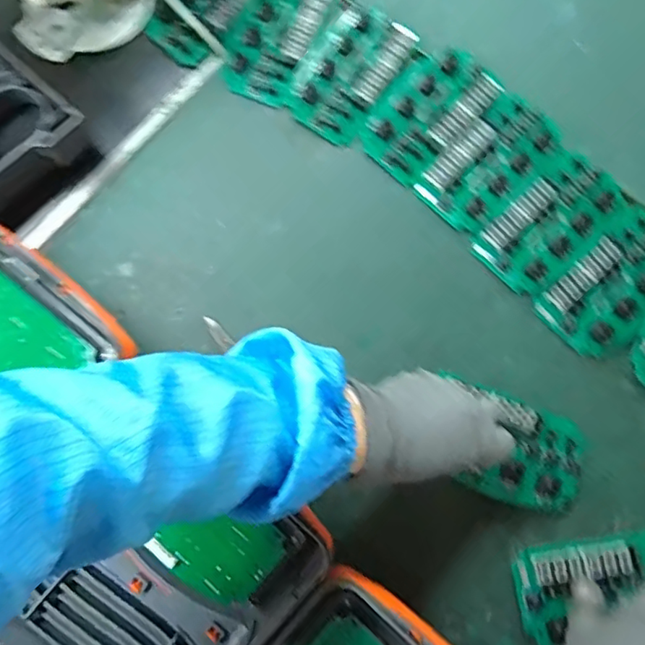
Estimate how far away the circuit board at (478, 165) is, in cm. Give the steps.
Opposite edges: (437, 214), (540, 112)
Real span ≈ 13.7 cm
Span in the image = √((540 − 437)² + (214 − 112)²) = 145 px
Focal length ≈ 550 px
Distance from the camera = focal length × real span ÷ span in the image = 550 × 13.7 ÷ 145 = 52.0 cm
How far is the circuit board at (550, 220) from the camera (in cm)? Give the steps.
Opposite edges: (496, 276), (604, 173)
Real span ≈ 13.9 cm
Span in the image = √((604 − 496)² + (276 − 173)²) = 149 px
Distance from the camera = focal length × real span ÷ span in the image = 550 × 13.9 ÷ 149 = 51.3 cm
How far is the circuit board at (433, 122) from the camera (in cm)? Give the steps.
Opposite edges: (476, 63), (376, 163)
Real span ≈ 13.7 cm
Span in the image = √((476 − 376)² + (163 − 63)²) = 141 px
Distance from the camera = focal length × real span ÷ span in the image = 550 × 13.7 ÷ 141 = 53.4 cm
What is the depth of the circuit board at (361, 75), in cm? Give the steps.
Opposite edges: (386, 17), (307, 128)
Real span ≈ 13.3 cm
Span in the image = √((386 − 307)² + (128 − 17)²) = 136 px
Distance from the camera = focal length × real span ÷ span in the image = 550 × 13.3 ÷ 136 = 53.8 cm
